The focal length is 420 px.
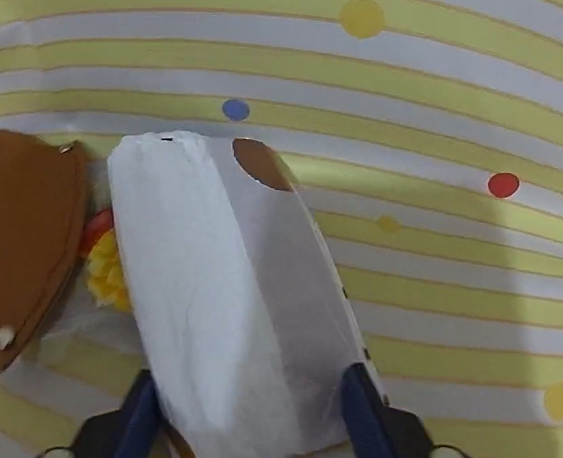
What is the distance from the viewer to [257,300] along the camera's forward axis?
12.1cm

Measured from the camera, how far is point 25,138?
179 millimetres

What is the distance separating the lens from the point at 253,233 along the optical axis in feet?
0.44

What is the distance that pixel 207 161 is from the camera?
0.15 meters

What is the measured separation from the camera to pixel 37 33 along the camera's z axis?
14.1 centimetres

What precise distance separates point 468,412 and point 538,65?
0.401 feet

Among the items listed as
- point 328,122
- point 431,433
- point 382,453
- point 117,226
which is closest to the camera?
point 382,453

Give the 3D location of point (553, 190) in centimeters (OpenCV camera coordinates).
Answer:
(12.4, -2.1, 16.2)

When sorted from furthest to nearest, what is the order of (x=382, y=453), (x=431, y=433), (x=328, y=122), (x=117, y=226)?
(x=328, y=122) → (x=117, y=226) → (x=431, y=433) → (x=382, y=453)

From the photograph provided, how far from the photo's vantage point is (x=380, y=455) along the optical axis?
0.263 feet

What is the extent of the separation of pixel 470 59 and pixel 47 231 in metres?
0.16

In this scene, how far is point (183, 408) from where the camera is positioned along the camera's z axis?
101 millimetres

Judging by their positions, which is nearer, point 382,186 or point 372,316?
point 372,316

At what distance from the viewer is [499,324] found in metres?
0.13

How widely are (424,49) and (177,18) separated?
0.09 meters

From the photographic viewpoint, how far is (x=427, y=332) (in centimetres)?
13.2

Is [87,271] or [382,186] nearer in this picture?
[87,271]

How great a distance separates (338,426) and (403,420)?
25mm

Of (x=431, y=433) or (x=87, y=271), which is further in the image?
(x=87, y=271)

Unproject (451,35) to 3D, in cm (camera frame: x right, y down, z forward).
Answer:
(5.9, -6.8, 12.5)

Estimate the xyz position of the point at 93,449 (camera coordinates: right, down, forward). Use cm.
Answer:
(-3.9, 4.6, 7.3)

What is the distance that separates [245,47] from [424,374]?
127 millimetres

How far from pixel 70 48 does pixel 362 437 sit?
0.17 metres
